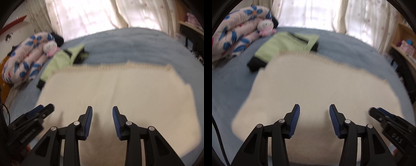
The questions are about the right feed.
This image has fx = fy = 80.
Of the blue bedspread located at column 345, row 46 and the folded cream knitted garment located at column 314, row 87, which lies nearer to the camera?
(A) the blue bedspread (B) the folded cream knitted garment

B

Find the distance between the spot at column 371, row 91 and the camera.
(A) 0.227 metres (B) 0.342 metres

A

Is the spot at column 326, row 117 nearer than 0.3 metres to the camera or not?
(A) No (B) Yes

B

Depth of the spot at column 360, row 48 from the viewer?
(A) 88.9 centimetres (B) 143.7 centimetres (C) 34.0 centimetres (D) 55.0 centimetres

D

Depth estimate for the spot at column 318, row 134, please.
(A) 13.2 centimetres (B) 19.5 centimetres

A

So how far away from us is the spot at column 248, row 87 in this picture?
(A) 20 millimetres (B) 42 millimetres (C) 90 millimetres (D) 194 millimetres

D

